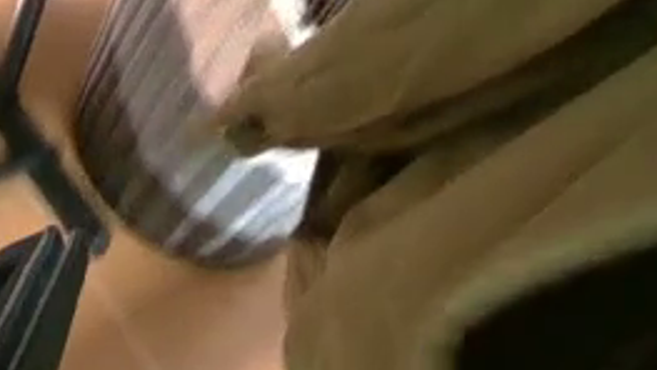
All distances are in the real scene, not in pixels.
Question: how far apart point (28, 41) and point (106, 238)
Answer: The segment joining point (28, 41) and point (106, 238) has a length of 23.7 cm.

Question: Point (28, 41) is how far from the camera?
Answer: The depth at point (28, 41) is 92.2 cm.

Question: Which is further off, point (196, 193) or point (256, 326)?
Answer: Between point (256, 326) and point (196, 193), the one that lies farther from the camera is point (256, 326).

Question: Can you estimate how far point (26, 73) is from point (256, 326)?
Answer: Measured point to point, point (256, 326) and point (26, 73) are 38.9 cm apart.

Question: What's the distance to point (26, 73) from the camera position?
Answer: The z-distance from the camera to point (26, 73) is 93.8 cm.

